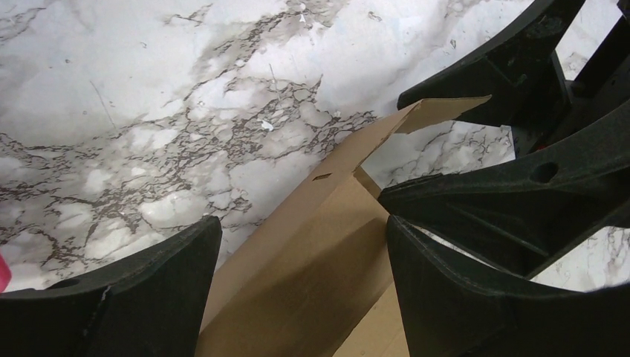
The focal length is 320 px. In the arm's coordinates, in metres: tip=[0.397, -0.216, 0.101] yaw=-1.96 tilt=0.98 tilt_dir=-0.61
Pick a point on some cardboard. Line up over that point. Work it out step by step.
Cardboard: pixel (302, 280)
Where the gripper would land: (302, 223)
Error right in the image ≈ -0.003 m
Error up in the image ≈ -0.025 m
Image right, in the arm's axes = (cos(yaw), sin(yaw)) = (cos(-1.96), sin(-1.96)) = (-0.379, -0.925)
Image up, in the arm's axes = (-sin(yaw), cos(yaw)) = (0.925, -0.379)
Move = error right * image right + error up * image up = -0.003 * (-0.379, -0.925) + (-0.025) * (0.925, -0.379) = (-0.022, 0.012) m
Target = tip + move = (0.397, -0.216) + (-0.022, 0.012) = (0.375, -0.204) m
Length of the move = sqrt((-0.022)^2 + 0.012^2) = 0.025 m
Lined up already (within 0.02 m)? 0.025 >= 0.02, so no
